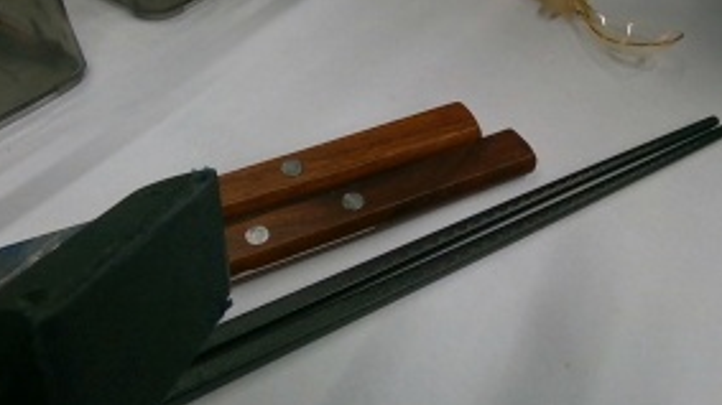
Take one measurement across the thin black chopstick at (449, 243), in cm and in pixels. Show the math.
Actual span ≈ 1.2 cm
Opposite edges: (443, 230), (461, 267)
Span in the image = √((461 - 443)² + (267 - 230)²) = 41 px
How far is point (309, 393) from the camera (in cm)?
12.6
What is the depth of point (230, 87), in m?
0.188
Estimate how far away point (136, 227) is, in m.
0.064
